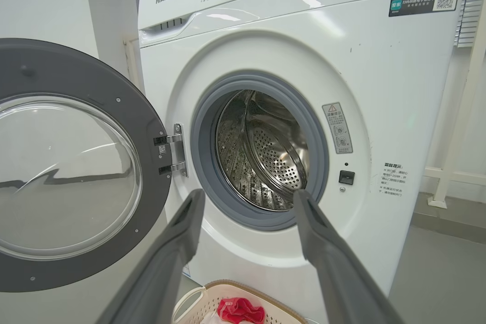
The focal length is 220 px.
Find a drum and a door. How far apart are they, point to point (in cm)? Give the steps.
Drum: at (265, 151), depth ≈ 72.3 cm
Door: at (150, 110), depth ≈ 50.4 cm
Gap in the image plane ≈ 29.0 cm
Depth gap = 72.3 - 50.4 = 21.9 cm
Distance = √(gap in the image plane² + depth gap²) = √(29.0² + 21.9²) = 36.3 cm
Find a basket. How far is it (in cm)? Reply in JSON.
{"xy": [224, 292], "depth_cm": 57.5}
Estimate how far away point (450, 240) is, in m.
0.91
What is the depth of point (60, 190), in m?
0.42
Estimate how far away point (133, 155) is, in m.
0.49
